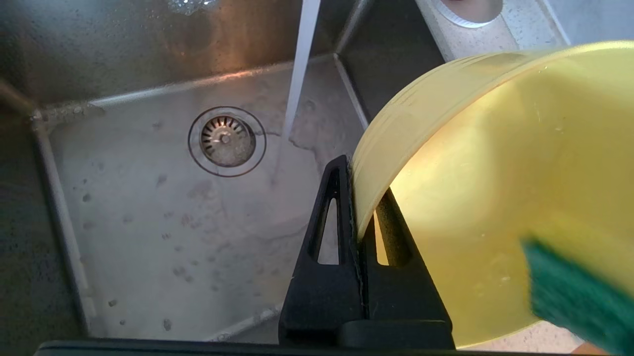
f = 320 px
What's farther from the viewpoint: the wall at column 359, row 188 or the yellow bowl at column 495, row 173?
yellow bowl
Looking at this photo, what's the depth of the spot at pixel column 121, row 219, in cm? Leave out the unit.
45.5
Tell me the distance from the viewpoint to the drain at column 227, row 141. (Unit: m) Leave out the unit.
0.523
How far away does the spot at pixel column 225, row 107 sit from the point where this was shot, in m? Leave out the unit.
0.538
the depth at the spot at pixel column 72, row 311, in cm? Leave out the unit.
39.1
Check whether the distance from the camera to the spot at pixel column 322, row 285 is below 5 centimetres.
No.
